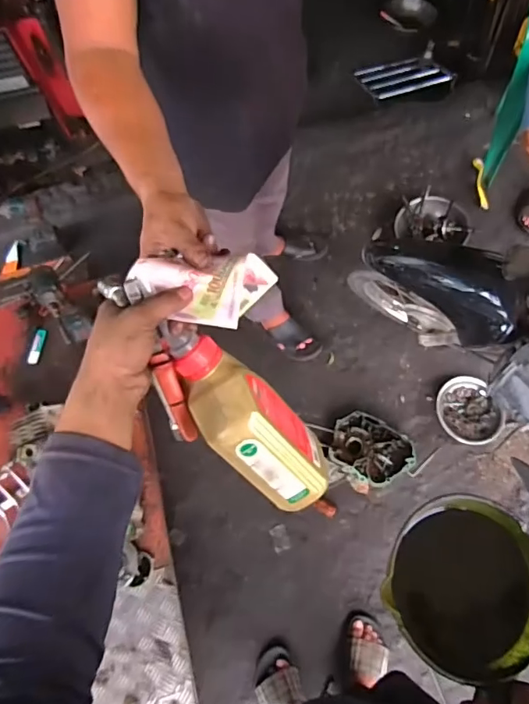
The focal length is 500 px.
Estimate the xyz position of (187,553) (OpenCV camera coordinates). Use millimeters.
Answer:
(-196, 559, 1440)

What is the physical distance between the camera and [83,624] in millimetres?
391

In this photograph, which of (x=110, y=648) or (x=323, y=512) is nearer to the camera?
(x=110, y=648)

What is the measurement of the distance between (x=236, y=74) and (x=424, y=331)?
2.802 ft

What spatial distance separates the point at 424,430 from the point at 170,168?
47.23 inches

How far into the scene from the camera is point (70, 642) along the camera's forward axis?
14.91 inches

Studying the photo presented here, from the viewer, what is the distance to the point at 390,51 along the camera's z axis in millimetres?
2361

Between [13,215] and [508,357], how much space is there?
1583 mm

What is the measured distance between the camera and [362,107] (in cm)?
213.1

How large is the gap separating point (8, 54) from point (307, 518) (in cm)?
197.4

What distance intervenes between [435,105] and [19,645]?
2.335 m

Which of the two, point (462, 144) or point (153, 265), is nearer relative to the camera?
point (153, 265)

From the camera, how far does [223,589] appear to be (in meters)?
1.401

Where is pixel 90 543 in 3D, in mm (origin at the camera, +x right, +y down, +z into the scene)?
(-127, 146, 406)

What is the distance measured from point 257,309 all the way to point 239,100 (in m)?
0.864

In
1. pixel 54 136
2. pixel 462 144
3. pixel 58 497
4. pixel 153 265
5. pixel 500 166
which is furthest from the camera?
pixel 54 136

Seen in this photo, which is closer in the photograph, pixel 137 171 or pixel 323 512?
pixel 137 171

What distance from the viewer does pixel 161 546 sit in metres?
1.304

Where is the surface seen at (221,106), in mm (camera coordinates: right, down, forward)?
(-61, -395, 801)

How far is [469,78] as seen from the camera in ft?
7.098

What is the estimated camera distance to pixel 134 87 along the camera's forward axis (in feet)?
2.065

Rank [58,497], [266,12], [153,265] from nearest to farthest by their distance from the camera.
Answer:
1. [58,497]
2. [153,265]
3. [266,12]

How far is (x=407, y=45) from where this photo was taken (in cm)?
237.7
